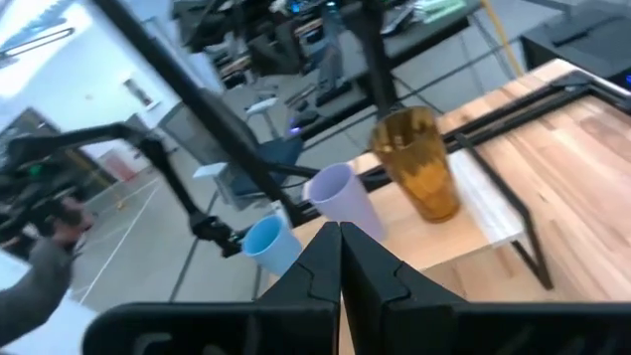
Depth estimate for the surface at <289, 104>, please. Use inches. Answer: roughly 56.6 in
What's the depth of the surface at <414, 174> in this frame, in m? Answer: roughly 0.416 m
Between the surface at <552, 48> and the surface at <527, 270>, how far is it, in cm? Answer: roughly 105.1 cm
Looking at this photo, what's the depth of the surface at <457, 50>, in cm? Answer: roughly 269.5 cm
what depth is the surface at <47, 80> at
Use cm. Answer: roughly 420.7 cm
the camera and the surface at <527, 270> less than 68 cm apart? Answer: yes
